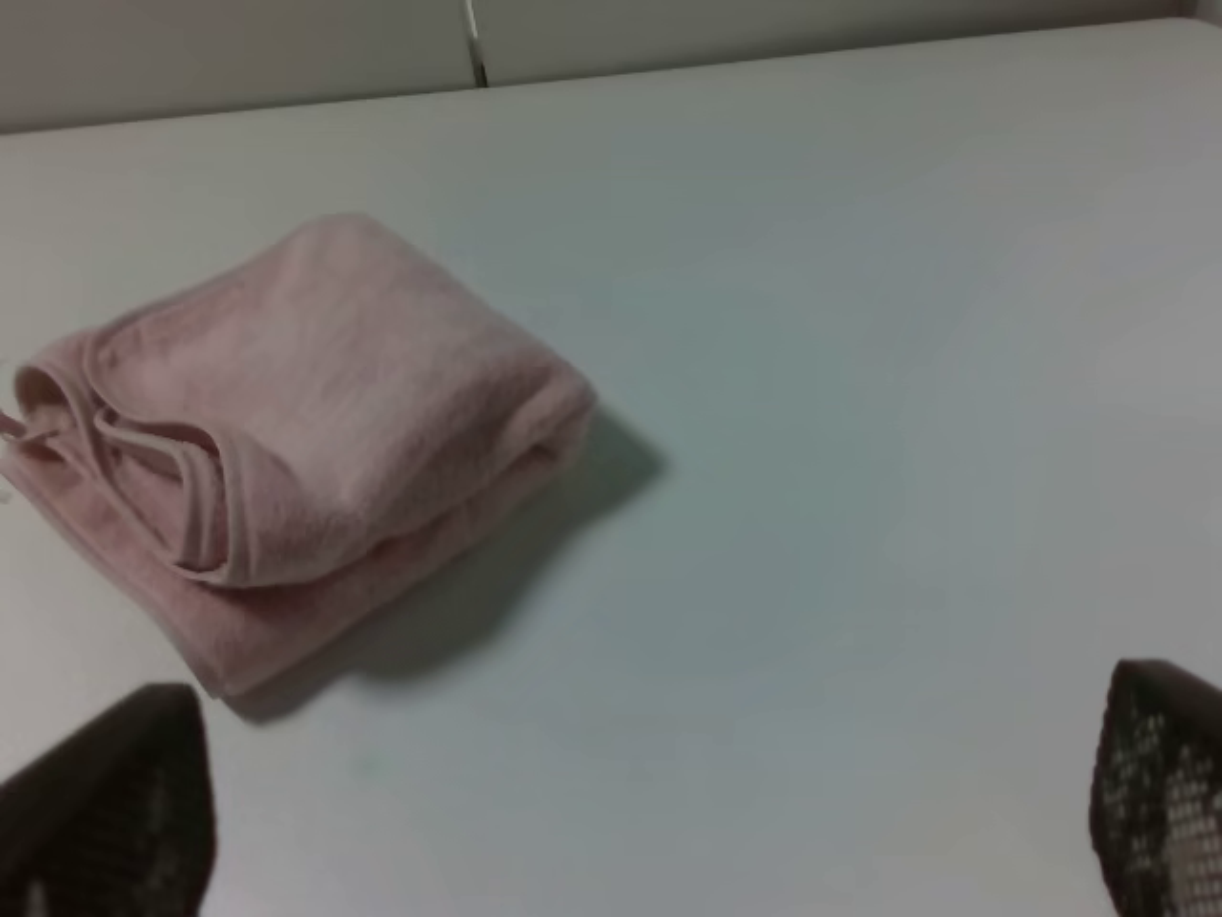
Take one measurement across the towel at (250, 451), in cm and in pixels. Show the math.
True span ≈ 18.0 cm
Edge pixels: (93, 566), (470, 292)
Span in the image = √((470 - 93)² + (566 - 292)²) = 466 px
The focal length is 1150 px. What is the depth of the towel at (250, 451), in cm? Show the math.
Depth = focal length × true span / span in the image = 1150 × 18.0 / 466 = 44.4 cm
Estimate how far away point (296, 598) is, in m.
0.415
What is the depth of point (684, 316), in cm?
52.7
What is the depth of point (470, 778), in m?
0.396
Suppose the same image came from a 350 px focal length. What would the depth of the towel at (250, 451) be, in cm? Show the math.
Depth = focal length × true span / span in the image = 350 × 18.0 / 466 = 13.5 cm
